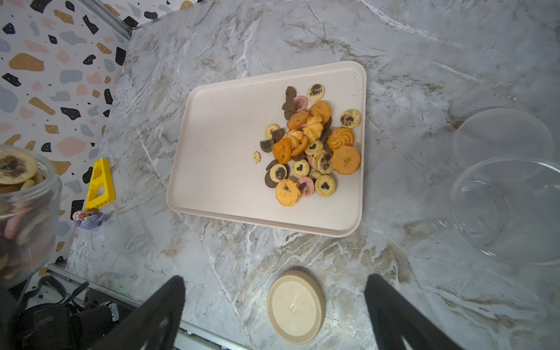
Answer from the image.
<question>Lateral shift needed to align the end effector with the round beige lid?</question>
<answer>right: 0.027 m</answer>
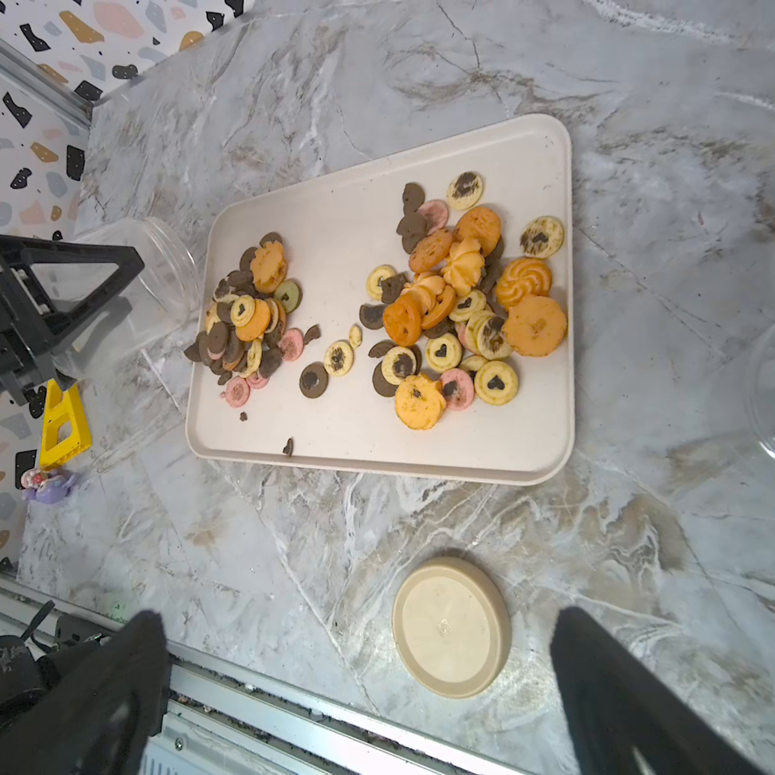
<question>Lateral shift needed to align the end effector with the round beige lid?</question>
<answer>right: 0.060 m</answer>
